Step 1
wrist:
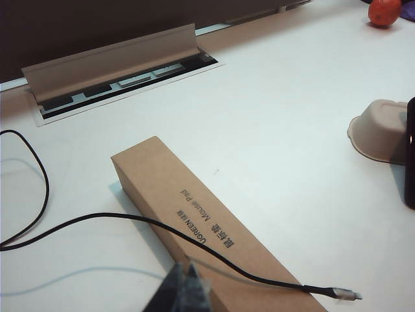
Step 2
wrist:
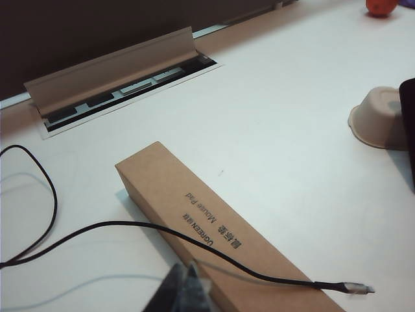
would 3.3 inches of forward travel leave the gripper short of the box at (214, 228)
yes
